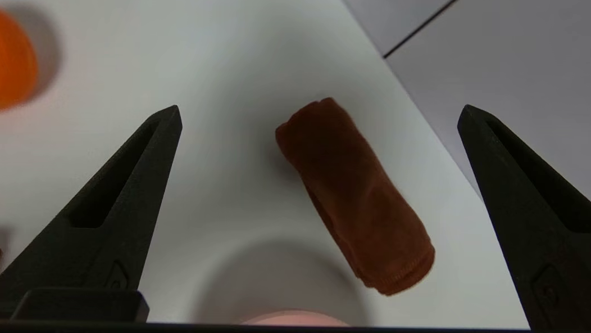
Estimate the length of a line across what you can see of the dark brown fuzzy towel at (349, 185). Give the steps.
Physical size ≈ 15.4 cm
Edge pixels: (303, 108), (411, 286)
Apparent size = √((411 − 303)² + (286 − 108)²) = 208 px
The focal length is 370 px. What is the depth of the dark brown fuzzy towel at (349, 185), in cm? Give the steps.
Distance = focal length × physical size ÷ apparent size = 370 × 15.4 ÷ 208 = 27.4 cm
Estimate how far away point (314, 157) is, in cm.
27.0
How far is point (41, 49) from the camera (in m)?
0.289
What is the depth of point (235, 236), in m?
0.296
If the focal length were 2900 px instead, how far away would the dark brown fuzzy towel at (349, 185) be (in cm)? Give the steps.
Distance = focal length × physical size ÷ apparent size = 2900 × 15.4 ÷ 208 = 214.7 cm
